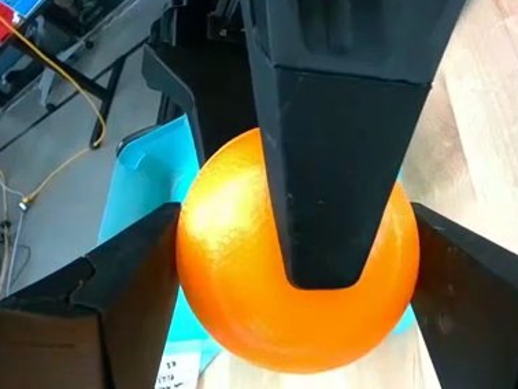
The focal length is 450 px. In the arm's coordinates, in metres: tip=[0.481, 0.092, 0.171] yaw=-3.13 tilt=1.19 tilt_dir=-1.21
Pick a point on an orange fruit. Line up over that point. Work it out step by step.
Orange fruit: at (296, 329)
Where the gripper would land: (294, 224)
Offset right in the image: about 0.006 m
Offset up in the image: about -0.028 m
Image right, in the arm's axes = (cos(yaw), sin(yaw)) = (cos(-3.13), sin(-3.13)) = (-1.000, -0.012)
Image up, in the arm's axes = (-sin(yaw), cos(yaw)) = (0.012, -1.000)
Move = offset right * image right + offset up * image up = 0.006 * (-1.000, -0.012) + (-0.028) * (0.012, -1.000) = (-0.006, 0.028) m
Goal = tip + move = (0.481, 0.092) + (-0.006, 0.028) = (0.475, 0.120) m
Length of the move = sqrt((-0.006)^2 + 0.028^2) = 0.029 m
Lined up to begin with (within 0.02 m)? 0.029 >= 0.02, so no
